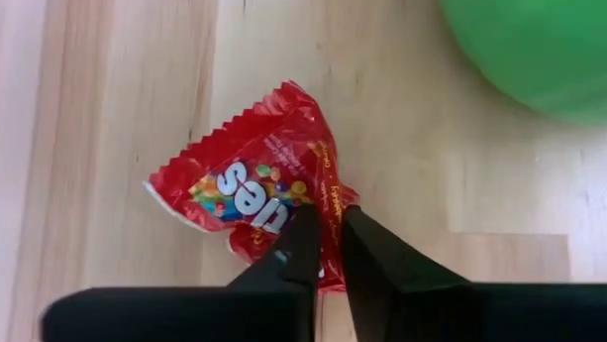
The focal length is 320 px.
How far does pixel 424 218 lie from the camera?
0.12m

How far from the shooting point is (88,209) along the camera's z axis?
0.12 metres

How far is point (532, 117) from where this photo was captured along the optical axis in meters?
0.12

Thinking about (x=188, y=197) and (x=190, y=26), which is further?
(x=190, y=26)

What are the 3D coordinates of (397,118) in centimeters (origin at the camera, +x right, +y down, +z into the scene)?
(3.6, -2.0, 12.2)

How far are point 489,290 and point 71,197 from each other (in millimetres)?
138

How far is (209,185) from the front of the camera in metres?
0.11

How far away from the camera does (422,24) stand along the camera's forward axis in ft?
0.41

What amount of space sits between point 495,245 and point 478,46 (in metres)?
0.07

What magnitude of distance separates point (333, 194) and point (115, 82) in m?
0.10

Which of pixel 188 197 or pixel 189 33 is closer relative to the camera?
pixel 188 197

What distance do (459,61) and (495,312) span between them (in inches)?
4.42

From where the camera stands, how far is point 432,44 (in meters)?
0.12

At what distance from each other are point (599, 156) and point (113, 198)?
7.16 inches

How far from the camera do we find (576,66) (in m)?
0.09

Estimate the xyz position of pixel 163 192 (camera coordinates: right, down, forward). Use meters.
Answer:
(-0.047, 0.007, 0.108)

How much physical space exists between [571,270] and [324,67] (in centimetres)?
11.6

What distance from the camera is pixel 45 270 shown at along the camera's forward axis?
11.8 cm

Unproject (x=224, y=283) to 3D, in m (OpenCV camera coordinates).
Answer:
(-0.028, 0.040, 0.115)

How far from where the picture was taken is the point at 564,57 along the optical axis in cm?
8.8
